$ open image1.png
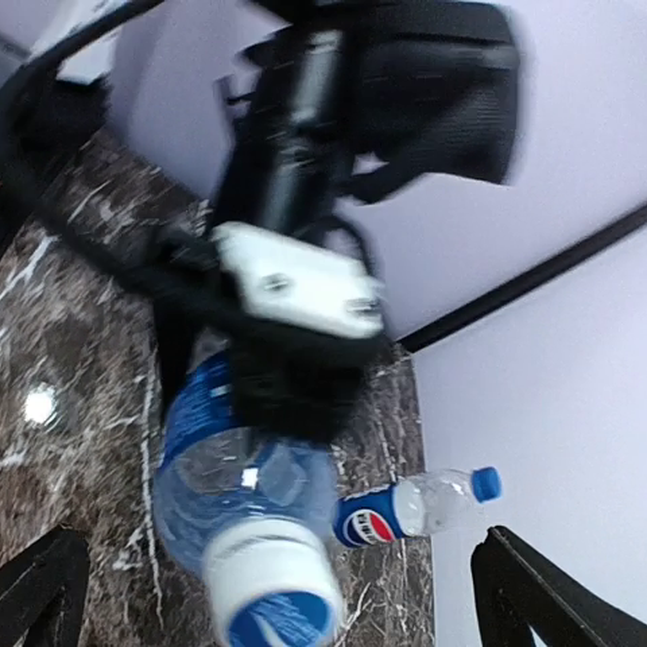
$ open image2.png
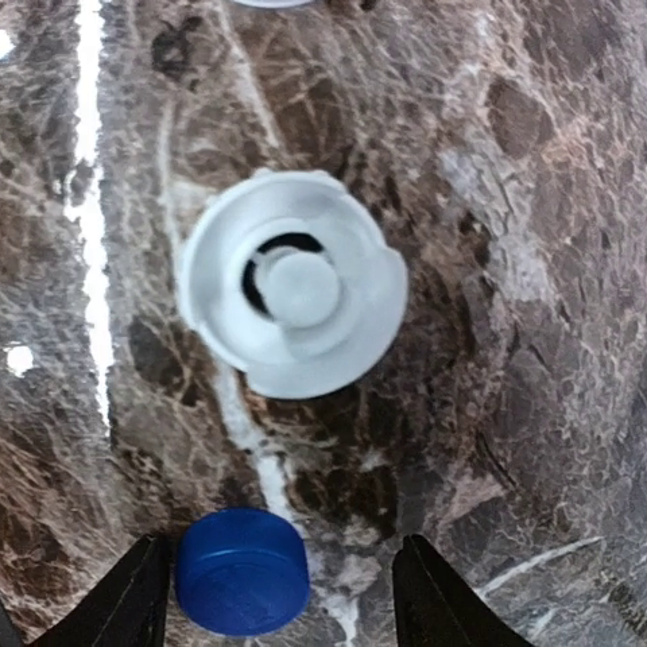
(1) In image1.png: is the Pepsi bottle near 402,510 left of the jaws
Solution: no
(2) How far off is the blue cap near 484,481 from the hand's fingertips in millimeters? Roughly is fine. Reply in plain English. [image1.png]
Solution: Distance from the fingertips to the blue cap near 484,481: 329 mm.
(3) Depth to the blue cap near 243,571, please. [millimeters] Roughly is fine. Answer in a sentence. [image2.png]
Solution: Seen from the camera, the blue cap near 243,571 lies at a depth of 82 mm.
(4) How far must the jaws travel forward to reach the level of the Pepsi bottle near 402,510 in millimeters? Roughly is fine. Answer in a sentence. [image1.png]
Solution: The forward distance from the fingertips along the tool axis to the Pepsi bottle near 402,510 is 219 mm.
